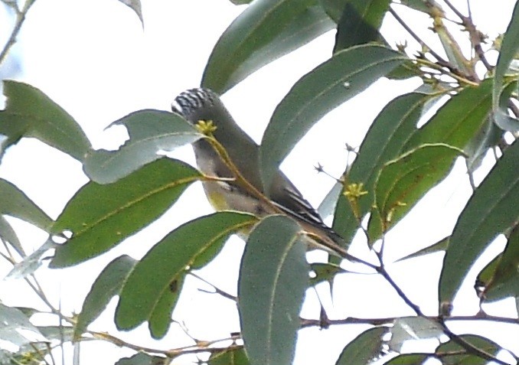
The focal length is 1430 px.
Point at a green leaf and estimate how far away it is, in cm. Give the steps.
Pixel: (378, 155)
Endpoints: (337, 232), (412, 92)
Size in the image = √((412 - 337)² + (232 - 92)²) = 159 px
Actual size ≈ 5.6 cm
Depth = focal length × actual size / size in the image = 1430 × 5.6 / 159 = 50.4 cm
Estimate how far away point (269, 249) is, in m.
0.457
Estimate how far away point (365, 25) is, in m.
0.523
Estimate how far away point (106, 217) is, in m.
0.484
